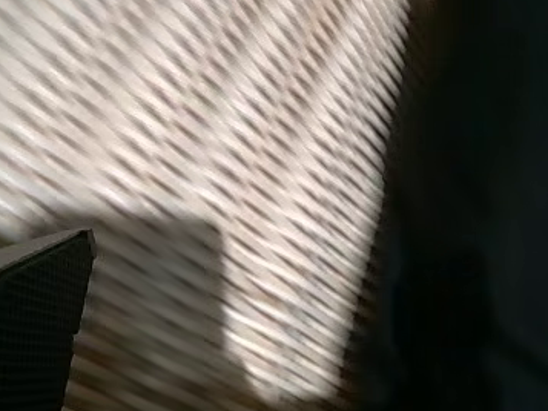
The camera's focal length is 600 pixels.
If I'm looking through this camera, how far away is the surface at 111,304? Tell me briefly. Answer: Depth: 15.6 centimetres.
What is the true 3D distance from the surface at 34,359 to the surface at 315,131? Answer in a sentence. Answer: My estimate is 12.7 centimetres.
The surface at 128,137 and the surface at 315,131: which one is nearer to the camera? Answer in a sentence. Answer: The surface at 128,137 is closest.
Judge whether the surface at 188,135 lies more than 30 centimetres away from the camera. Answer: no
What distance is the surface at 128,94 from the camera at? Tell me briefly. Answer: Approximately 16.7 centimetres.
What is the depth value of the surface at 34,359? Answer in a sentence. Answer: It's 8.5 centimetres away.
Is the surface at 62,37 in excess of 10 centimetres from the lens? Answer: yes
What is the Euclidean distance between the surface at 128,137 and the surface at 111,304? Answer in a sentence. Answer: It comes to 4.5 centimetres.
